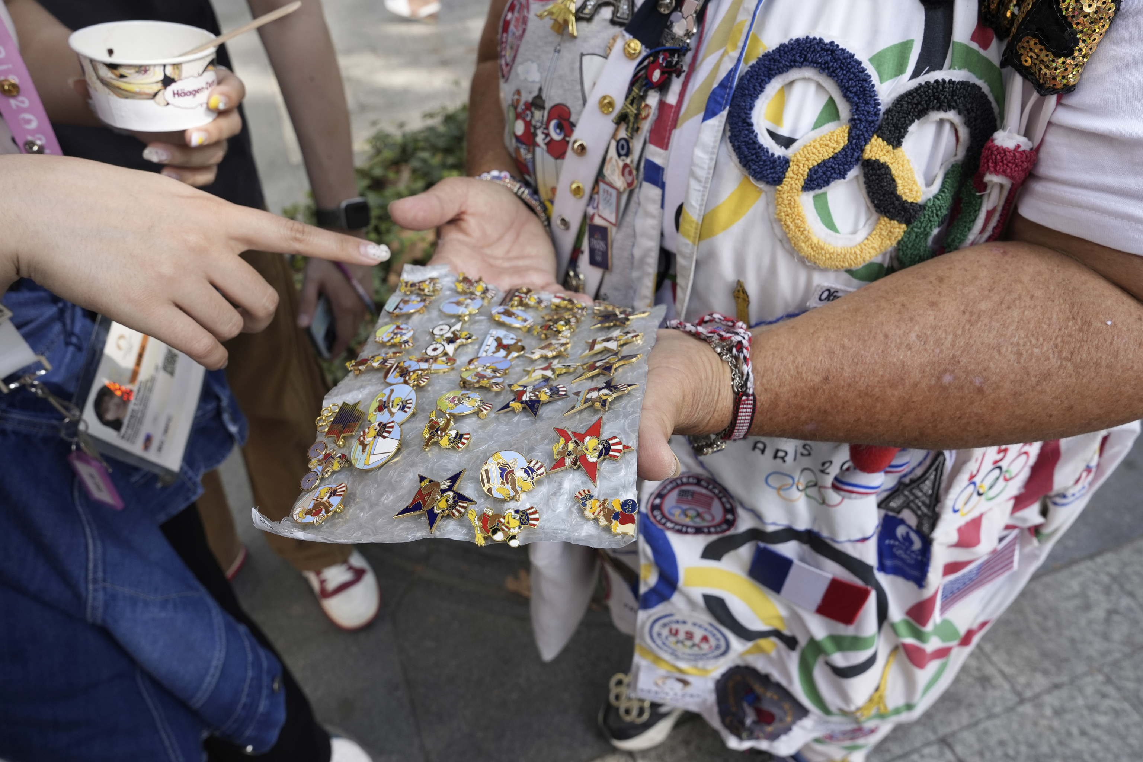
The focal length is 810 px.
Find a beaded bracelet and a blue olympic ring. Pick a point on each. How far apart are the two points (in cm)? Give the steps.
Beaded bracelet: pixel (740, 375), depth ≈ 51.3 cm
Blue olympic ring: pixel (832, 70), depth ≈ 48.2 cm
Offset across the image ≈ 18.7 cm
Depth offset = 51.3 - 48.2 = 3.1 cm
Total distance = sqrt(offset across the image^2 + depth offset^2) = sqrt(18.7^2 + 3.1^2) = 19.0 cm
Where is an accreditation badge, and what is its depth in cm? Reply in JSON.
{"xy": [141, 399], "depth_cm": 64.6}
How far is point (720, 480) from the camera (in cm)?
64.1
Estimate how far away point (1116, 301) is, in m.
0.460
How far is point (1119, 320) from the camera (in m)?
0.459
